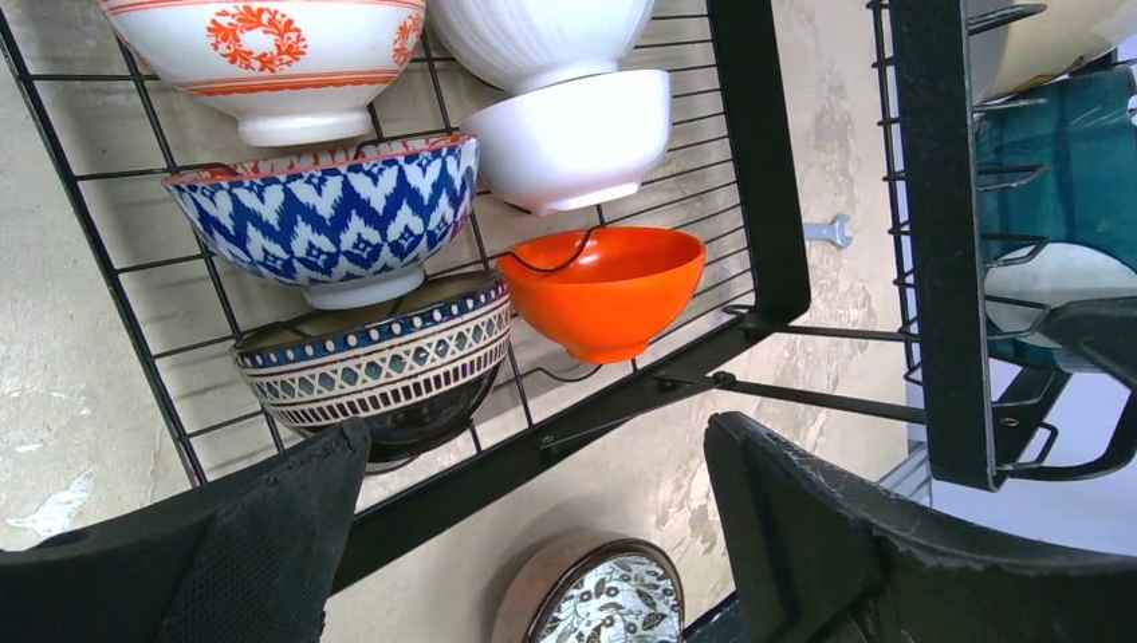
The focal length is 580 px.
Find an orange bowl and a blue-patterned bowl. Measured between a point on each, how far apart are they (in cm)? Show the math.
Orange bowl: pixel (605, 302), depth ≈ 27.1 cm
Blue-patterned bowl: pixel (329, 221), depth ≈ 18.2 cm
Gap in the image plane ≈ 9.5 cm
Depth gap = 27.1 − 18.2 = 8.9 cm
Straight-line distance = √(gap in the image plane² + depth gap²) = √(9.5² + 8.9²) = 13.0 cm
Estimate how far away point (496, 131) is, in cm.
26.0
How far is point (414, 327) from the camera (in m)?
0.195
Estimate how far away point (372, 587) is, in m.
0.310
